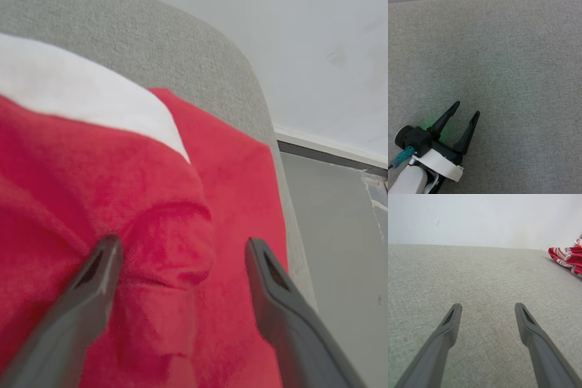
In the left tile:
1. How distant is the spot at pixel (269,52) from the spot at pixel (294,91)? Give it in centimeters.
Around 13.0 centimeters.
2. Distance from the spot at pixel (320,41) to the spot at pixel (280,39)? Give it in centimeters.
They're about 6.6 centimeters apart.
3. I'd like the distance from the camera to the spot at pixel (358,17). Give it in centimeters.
45.6 centimeters or so.
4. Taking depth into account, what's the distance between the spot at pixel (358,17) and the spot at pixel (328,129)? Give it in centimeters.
roughly 31.9 centimeters
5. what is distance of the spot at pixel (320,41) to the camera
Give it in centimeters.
Approximately 49.5 centimeters.
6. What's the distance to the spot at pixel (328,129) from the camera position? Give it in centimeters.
It's roughly 74.7 centimeters from the lens.
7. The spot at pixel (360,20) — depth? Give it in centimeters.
About 46.0 centimeters from the camera.
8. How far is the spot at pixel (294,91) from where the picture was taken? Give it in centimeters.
Approximately 60.8 centimeters.
